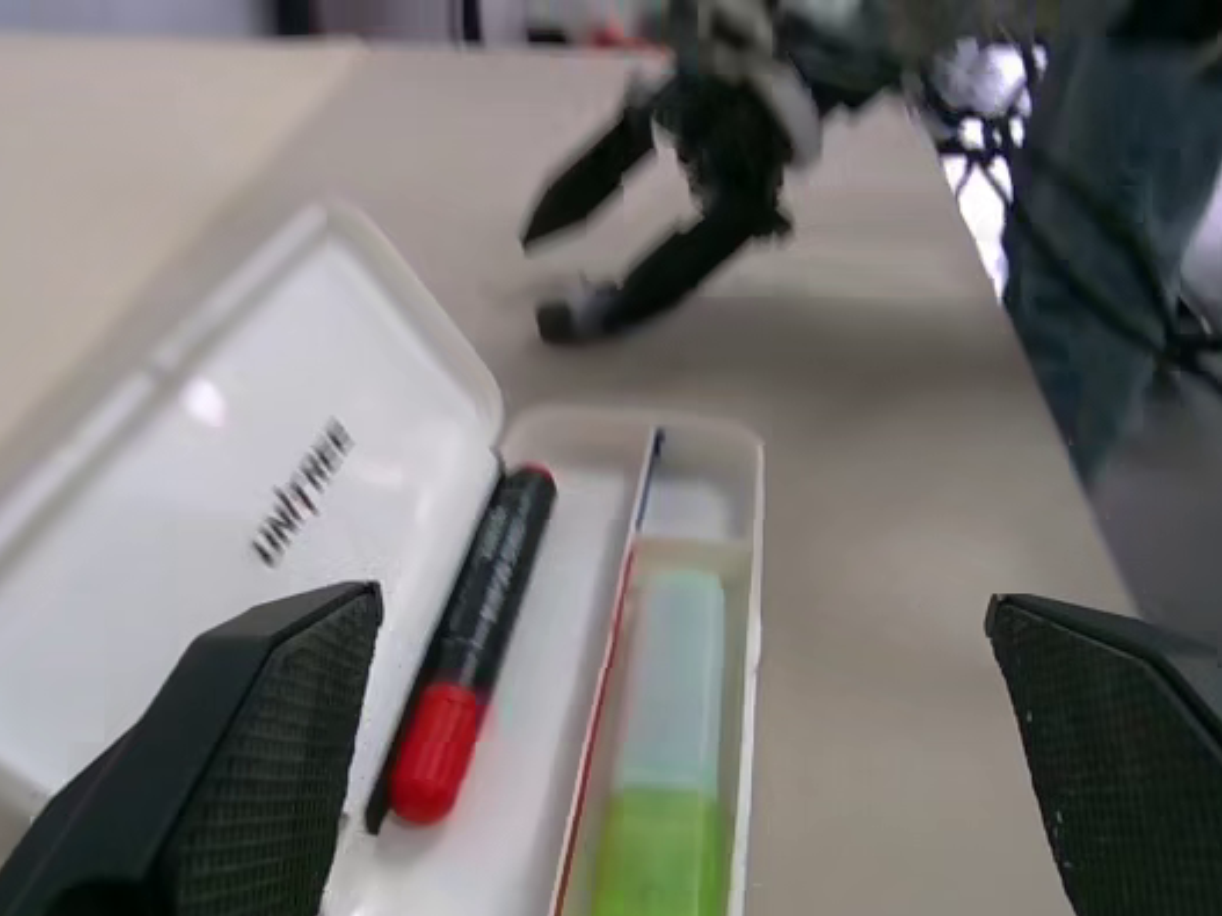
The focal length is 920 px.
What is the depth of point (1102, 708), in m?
0.079
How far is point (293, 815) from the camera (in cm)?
7.6
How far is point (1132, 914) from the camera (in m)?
0.074
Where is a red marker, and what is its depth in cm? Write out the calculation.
Position in the image: (476, 627)
Endpoints: (439, 633), (501, 653)
Size in pixels = √((501 − 439)² + (653 − 633)²) = 65 px
Real size ≈ 1.7 cm
Depth = focal length × real size / size in pixels = 920 × 1.7 / 65 = 24.1 cm
